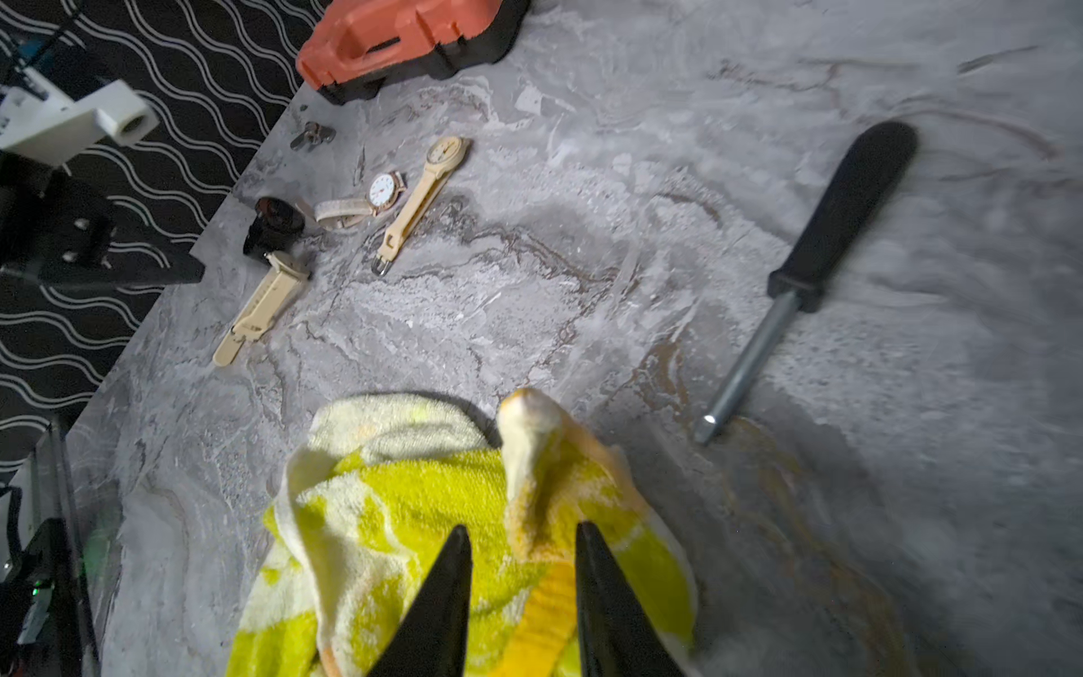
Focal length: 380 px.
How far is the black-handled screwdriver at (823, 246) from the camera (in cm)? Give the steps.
Actual size ≈ 13.9 cm
Opposite edges: (701, 443), (901, 121)
Apparent size = sqrt((901 - 701)^2 + (443 - 121)^2) = 379 px
Depth = focal length * actual size / apparent size = 380 * 13.9 / 379 = 13.9 cm
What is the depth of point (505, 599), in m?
0.136
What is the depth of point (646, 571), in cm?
11.7
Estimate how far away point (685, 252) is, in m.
0.183
